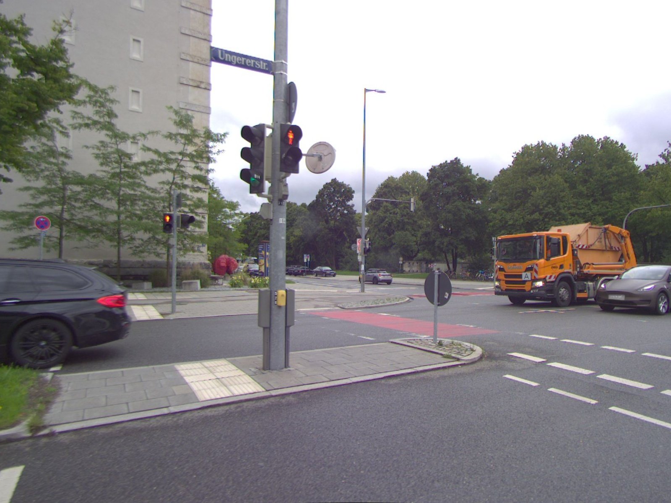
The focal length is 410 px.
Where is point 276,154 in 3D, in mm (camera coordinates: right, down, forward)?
(-725, -1167, 5216)

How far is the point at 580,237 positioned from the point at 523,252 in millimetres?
3311

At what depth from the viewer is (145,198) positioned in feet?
79.6

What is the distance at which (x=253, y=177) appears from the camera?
537 cm

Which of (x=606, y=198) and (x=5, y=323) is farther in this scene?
(x=606, y=198)

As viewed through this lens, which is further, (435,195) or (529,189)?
(435,195)

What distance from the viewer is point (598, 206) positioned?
127ft

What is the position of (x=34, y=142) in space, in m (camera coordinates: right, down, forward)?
(-15.23, -5.31, 21.90)

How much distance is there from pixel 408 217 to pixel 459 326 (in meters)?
55.6

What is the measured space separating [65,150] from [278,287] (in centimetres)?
2220

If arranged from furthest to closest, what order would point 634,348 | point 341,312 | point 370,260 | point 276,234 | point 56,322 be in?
point 370,260, point 341,312, point 634,348, point 56,322, point 276,234

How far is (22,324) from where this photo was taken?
19.0 feet

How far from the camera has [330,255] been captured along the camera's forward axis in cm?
7981

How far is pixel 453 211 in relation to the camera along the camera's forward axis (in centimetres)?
4533

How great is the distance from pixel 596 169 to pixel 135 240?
40967 mm

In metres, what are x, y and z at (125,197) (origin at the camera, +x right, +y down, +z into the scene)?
(-10.14, -2.53, 20.68)

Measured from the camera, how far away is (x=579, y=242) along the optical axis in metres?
17.0

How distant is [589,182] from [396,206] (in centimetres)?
3067

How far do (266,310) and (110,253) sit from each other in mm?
21279

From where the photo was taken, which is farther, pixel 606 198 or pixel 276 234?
pixel 606 198

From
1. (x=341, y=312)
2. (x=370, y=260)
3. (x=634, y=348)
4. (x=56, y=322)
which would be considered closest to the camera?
(x=56, y=322)

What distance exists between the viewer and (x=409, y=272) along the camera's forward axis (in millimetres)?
52290

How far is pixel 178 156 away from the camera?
25.1 metres
